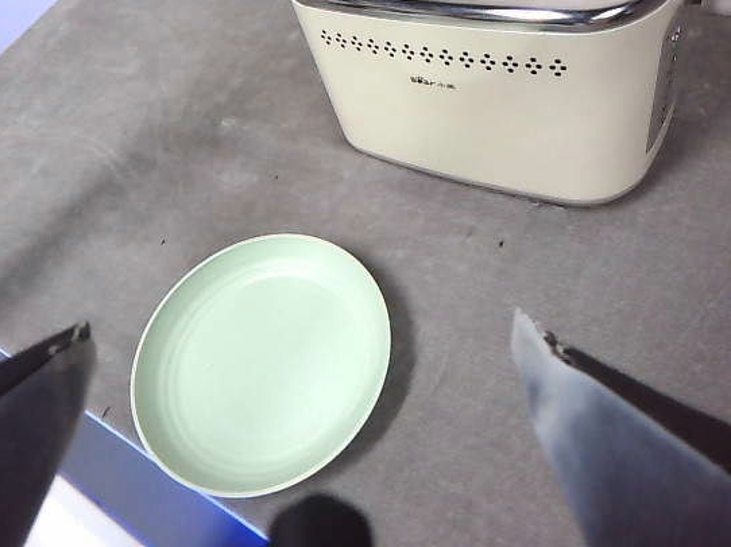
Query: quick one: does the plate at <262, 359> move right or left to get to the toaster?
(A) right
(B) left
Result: A
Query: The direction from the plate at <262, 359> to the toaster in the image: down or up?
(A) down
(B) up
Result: B
